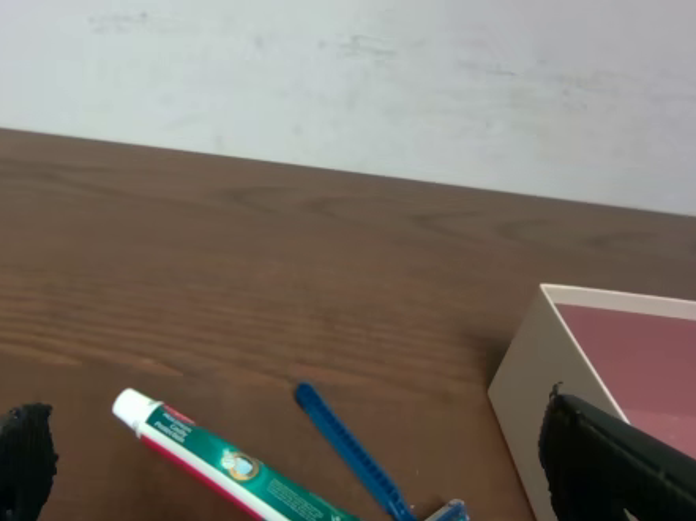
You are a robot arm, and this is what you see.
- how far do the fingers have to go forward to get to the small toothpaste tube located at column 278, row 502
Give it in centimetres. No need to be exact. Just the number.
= 9
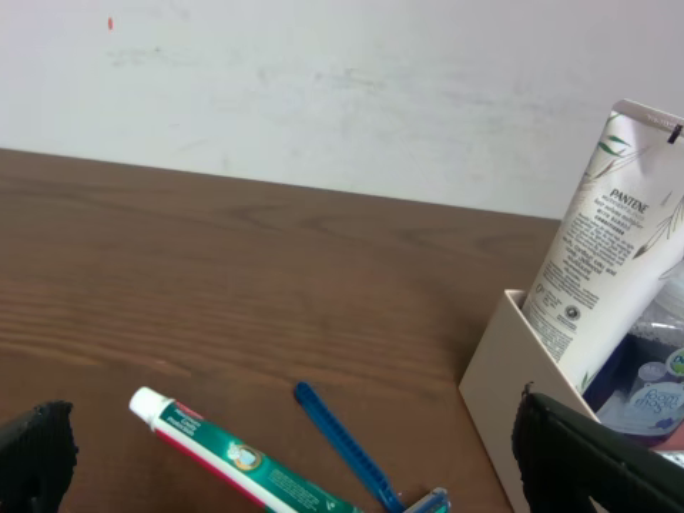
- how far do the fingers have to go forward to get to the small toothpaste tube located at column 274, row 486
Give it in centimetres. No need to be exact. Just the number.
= 10
